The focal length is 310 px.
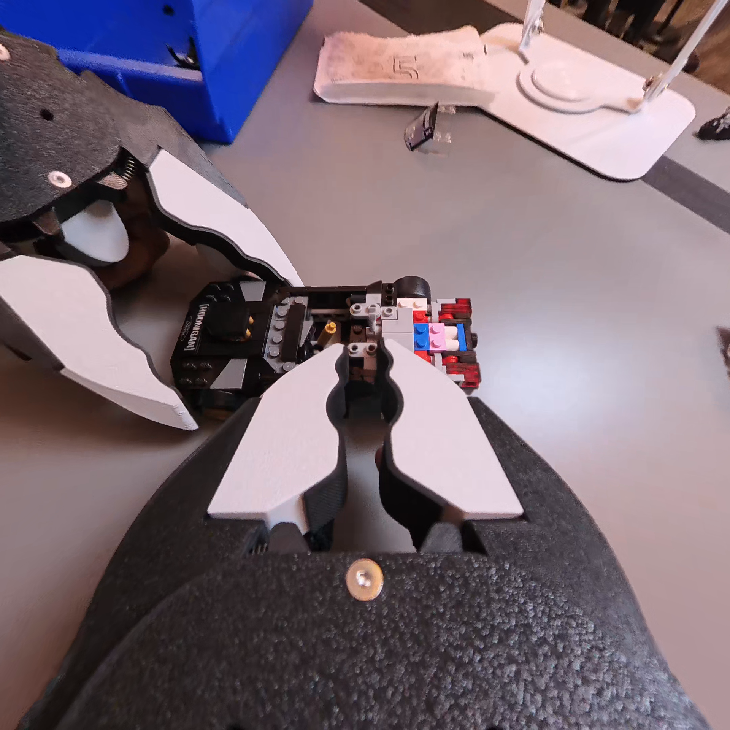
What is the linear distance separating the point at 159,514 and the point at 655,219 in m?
0.36

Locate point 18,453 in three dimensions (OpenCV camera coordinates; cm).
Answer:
(-17.9, 4.6, 15.8)

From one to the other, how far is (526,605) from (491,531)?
1.4 centimetres

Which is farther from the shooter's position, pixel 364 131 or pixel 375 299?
pixel 364 131

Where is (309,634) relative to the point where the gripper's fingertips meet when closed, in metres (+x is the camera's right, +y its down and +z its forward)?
(-0.008, 0.047, -0.101)

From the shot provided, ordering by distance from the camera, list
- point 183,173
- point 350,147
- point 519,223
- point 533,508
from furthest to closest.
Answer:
point 350,147 → point 519,223 → point 183,173 → point 533,508

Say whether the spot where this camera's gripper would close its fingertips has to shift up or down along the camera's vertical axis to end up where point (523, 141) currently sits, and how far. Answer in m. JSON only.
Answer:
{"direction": "up", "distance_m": 0.193}

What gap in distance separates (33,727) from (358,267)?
0.21m

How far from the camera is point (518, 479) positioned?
2.76 inches

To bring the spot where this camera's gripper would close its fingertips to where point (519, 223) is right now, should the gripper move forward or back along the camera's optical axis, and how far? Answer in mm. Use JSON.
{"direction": "forward", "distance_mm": 91}

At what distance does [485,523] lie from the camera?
0.06m

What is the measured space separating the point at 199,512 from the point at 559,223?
0.29 metres

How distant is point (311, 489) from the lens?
68 mm

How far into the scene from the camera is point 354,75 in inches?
11.73

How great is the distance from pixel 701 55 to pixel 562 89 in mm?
2796

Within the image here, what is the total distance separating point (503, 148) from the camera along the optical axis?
0.27m

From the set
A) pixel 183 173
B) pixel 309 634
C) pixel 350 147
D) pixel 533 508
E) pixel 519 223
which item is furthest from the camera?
pixel 350 147

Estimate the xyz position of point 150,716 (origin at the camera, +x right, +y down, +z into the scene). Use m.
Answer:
(-0.026, 0.043, 0.037)

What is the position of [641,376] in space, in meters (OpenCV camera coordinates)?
(0.170, 0.007, 0.188)

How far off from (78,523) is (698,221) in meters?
0.46

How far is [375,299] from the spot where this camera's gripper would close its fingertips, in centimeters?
3.2

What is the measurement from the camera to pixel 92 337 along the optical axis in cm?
12.1

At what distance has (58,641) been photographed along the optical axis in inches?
5.11

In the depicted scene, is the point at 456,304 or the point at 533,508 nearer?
the point at 533,508

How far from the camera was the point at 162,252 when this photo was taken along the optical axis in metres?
0.19

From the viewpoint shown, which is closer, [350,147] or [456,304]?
[456,304]

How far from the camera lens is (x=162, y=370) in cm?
17.9
